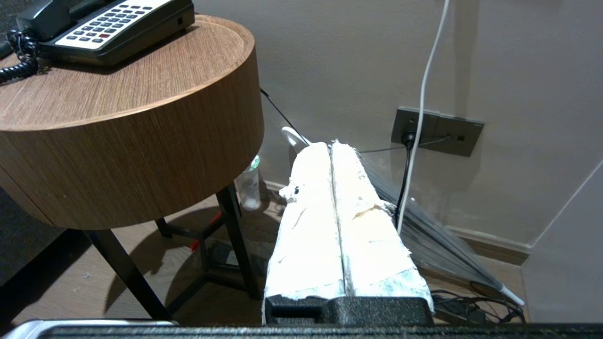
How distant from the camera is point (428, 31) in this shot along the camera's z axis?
51.5cm

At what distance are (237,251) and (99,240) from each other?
242 millimetres

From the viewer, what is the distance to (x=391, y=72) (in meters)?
0.591

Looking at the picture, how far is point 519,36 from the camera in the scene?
47.0 cm

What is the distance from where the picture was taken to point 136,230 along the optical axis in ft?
3.018

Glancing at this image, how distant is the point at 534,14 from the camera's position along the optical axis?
1.470 ft

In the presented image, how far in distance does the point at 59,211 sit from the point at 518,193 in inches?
32.68

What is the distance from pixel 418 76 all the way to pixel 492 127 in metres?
0.178

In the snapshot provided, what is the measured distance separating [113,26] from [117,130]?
201 mm

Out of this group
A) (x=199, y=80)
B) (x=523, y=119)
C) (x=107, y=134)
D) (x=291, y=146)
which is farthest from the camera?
(x=291, y=146)

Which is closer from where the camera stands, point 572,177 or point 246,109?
point 246,109

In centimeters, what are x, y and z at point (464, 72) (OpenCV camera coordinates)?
(28.5, -17.6, 53.7)

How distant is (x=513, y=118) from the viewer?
1.838 ft

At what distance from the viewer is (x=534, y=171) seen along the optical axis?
0.619 m

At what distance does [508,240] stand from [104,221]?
881 millimetres

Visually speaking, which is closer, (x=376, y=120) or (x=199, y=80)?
(x=199, y=80)

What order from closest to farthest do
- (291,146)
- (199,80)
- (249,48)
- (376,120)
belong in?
(199,80) < (249,48) < (376,120) < (291,146)

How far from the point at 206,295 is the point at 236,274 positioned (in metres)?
0.087

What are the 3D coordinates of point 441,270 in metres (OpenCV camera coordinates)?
(0.335, 0.243, 0.739)

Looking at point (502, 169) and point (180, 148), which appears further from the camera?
point (502, 169)

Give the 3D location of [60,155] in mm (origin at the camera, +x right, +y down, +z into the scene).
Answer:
(-245, -16, 302)

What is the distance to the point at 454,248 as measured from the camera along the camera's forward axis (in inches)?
27.71

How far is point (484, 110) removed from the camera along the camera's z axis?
569mm
